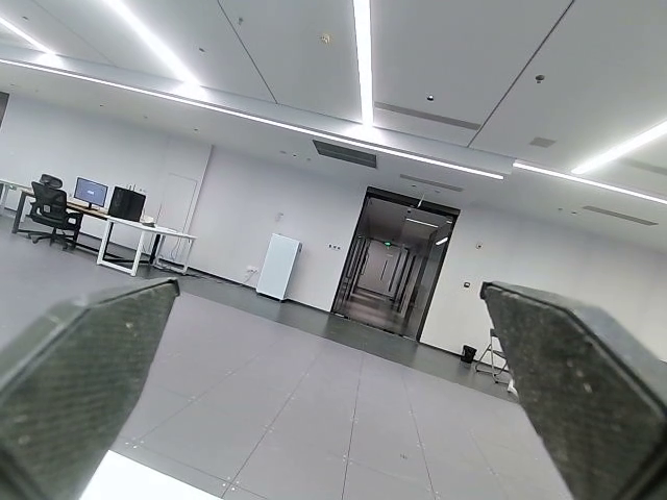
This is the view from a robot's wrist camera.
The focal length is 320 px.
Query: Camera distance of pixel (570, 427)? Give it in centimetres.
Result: Its depth is about 6.3 centimetres.
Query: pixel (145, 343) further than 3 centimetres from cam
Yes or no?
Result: Yes
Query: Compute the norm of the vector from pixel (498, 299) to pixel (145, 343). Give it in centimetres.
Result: That's roughly 9.4 centimetres.
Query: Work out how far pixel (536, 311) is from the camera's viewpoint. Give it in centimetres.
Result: Somewhere near 7.1 centimetres.
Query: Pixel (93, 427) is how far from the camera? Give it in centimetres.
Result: Maybe 6.3 centimetres.
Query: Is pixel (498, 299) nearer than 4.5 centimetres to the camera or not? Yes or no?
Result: No
